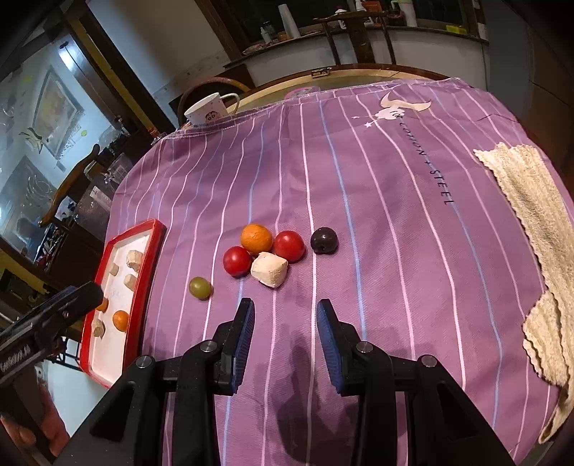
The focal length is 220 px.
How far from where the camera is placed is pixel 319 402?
0.485ft

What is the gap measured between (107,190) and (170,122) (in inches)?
55.70

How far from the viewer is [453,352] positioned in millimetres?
127

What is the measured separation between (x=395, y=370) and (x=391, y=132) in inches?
12.62

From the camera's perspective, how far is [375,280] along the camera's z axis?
0.188 metres

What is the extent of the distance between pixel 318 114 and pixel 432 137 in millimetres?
228

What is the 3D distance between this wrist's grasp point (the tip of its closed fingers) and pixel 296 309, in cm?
7.6

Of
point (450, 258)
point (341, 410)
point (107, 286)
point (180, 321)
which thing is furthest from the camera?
point (107, 286)

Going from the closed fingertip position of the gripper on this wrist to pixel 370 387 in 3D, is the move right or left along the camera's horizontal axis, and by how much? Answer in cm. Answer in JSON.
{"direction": "right", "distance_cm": 2.6}

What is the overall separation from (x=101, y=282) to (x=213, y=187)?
1.084ft

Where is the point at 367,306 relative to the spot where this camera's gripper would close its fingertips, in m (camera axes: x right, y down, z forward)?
(0.072, 0.016, 0.050)

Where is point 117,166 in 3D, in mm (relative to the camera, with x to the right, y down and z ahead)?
(-534, -259, 521)

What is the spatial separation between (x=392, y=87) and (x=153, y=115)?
5.905ft

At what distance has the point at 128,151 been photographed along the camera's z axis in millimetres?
1135

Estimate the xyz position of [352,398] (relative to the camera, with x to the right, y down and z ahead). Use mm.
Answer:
(55, 123, 141)

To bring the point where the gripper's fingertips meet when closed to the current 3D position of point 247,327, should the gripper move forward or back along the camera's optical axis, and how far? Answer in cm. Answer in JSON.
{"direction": "back", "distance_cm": 3.1}

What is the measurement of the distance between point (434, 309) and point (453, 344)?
0.038 metres

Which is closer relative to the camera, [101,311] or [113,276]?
[101,311]

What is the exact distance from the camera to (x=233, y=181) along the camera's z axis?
0.349 metres

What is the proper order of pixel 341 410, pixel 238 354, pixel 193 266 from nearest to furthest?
pixel 238 354, pixel 341 410, pixel 193 266

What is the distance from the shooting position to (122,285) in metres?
0.332

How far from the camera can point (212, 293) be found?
0.250m

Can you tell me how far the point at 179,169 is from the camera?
1.464 ft

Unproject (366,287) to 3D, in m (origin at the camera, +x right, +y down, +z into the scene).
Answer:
(0.075, 0.037, 0.188)

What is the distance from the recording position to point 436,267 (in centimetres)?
17.1

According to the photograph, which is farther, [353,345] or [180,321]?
[180,321]

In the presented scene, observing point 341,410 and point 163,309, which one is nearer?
point 341,410
